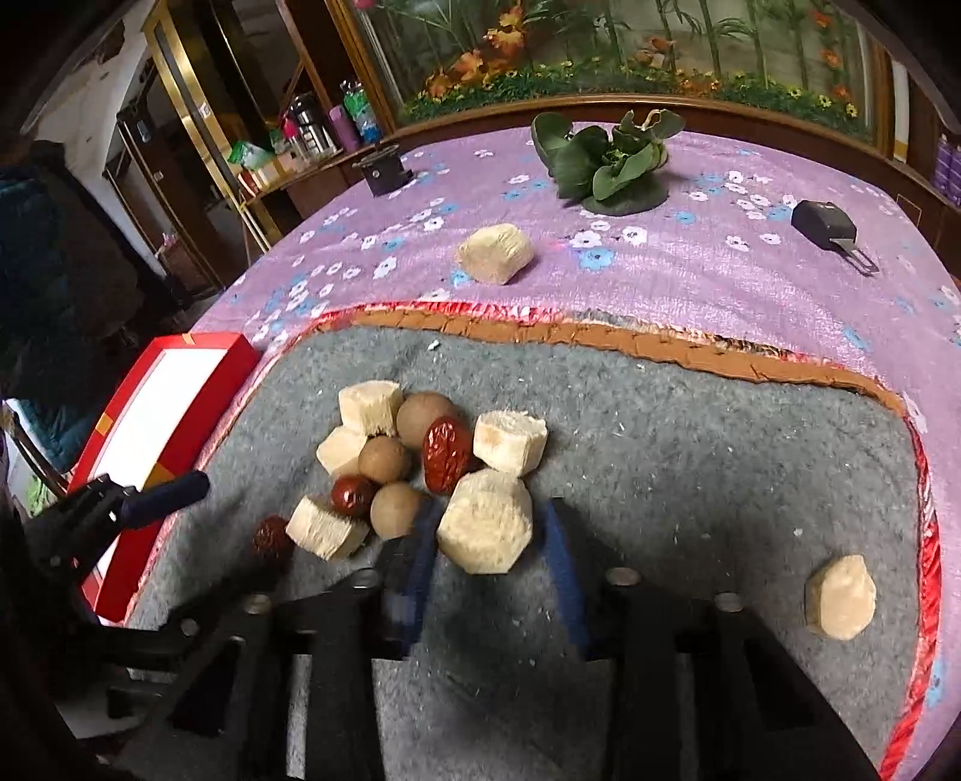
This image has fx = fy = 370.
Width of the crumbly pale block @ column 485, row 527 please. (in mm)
approx. 26 millimetres
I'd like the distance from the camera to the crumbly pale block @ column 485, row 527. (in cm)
approx. 10.3 centimetres
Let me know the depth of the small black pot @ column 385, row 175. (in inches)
approx. 16.5 inches
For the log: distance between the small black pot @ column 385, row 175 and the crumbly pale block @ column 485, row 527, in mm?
approx. 503 millimetres
